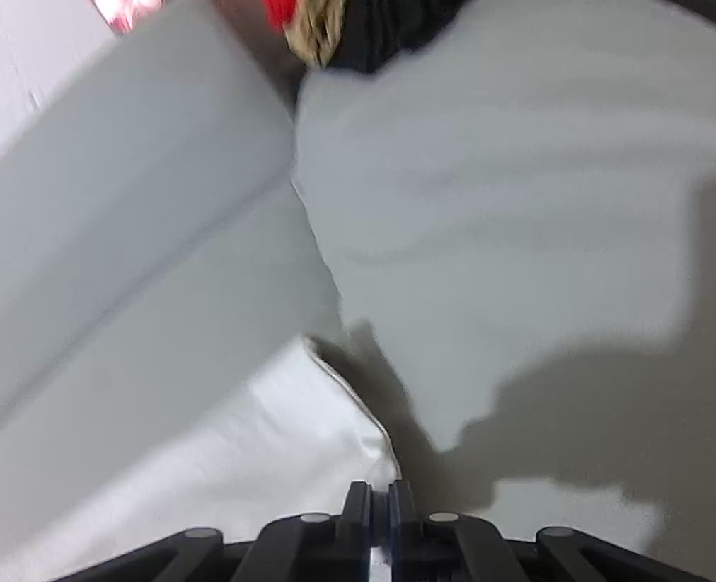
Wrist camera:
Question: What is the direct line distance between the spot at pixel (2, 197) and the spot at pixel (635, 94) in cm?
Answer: 67.4

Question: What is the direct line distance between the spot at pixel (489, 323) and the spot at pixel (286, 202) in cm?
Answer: 35.6

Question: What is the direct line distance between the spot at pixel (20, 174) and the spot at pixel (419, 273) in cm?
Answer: 53.9

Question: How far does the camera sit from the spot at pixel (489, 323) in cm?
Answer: 22.5

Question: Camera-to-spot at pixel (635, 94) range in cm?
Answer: 21.1

